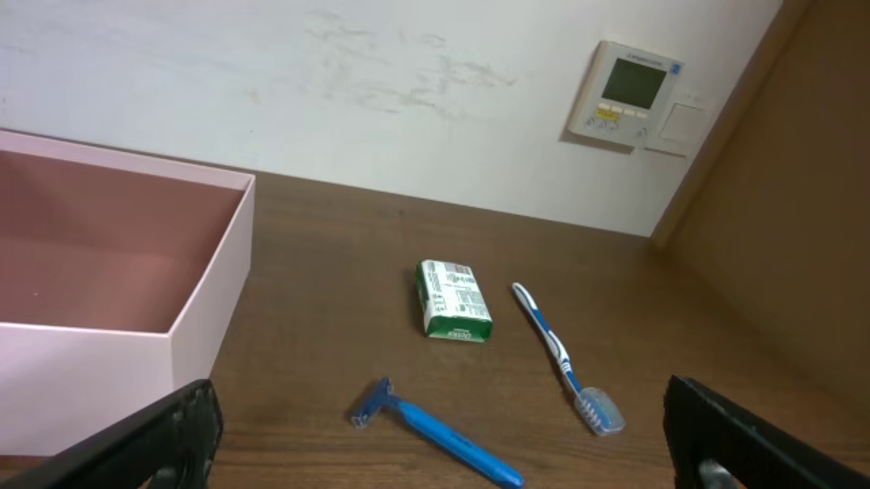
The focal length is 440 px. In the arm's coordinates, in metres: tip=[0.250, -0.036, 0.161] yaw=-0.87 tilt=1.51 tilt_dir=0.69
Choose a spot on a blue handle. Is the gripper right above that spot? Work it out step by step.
Blue handle: at (422, 421)
Spot straight below the gripper: below the picture
Gap right in the picture ≈ 0.033 m
Gap up in the picture ≈ 0.131 m
Picture right, in the arm's axes = (cos(yaw), sin(yaw)) = (cos(-0.87), sin(-0.87)) = (0.645, -0.764)
Picture up, in the arm's axes = (-sin(yaw), cos(yaw)) = (0.764, 0.645)
Move = gap right × picture right + gap up × picture up = 0.033 × (0.645, -0.764) + 0.131 × (0.764, 0.645) = (0.121, 0.059) m
New position = tip + move = (0.250, -0.036) + (0.121, 0.059) = (0.371, 0.023) m
Length of the move = √(0.121² + 0.059²) = 0.135 m
Lined up (within 0.02 m)? 0.135 ≥ 0.02, so no
